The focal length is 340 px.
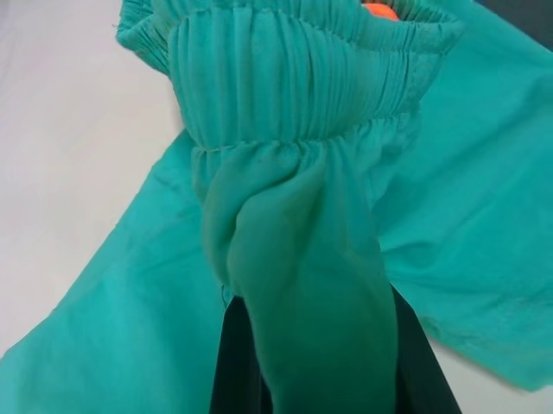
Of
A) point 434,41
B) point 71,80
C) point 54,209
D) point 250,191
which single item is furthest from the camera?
point 71,80

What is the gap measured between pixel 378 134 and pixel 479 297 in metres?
0.093

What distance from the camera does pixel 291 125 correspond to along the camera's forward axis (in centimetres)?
7.1

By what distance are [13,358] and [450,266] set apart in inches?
7.62

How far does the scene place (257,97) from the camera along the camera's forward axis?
0.222ft

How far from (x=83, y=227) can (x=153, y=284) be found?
0.398 feet

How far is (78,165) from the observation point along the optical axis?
260 millimetres

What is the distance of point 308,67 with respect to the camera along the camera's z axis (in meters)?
0.069

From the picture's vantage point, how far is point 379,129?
9.9 centimetres

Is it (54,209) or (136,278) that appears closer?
(136,278)

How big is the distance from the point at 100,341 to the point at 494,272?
16.9 cm

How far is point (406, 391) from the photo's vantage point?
0.057 metres

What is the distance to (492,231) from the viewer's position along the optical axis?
14.7 centimetres

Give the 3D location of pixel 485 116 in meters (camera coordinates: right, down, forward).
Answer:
(0.096, -0.043, 0.157)

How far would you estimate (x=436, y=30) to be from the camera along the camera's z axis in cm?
10.1

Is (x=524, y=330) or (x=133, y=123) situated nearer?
(x=524, y=330)

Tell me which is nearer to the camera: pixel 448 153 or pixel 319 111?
pixel 319 111

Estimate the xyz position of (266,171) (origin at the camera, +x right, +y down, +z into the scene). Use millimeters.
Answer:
(-2, -7, 66)

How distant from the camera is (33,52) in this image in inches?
14.57

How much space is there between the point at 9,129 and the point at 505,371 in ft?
1.352

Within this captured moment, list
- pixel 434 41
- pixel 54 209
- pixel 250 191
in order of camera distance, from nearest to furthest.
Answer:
pixel 250 191 < pixel 434 41 < pixel 54 209

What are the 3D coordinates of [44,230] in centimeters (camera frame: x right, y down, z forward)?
(-16.7, 1.6, 23.8)

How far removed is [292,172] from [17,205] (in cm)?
28.1
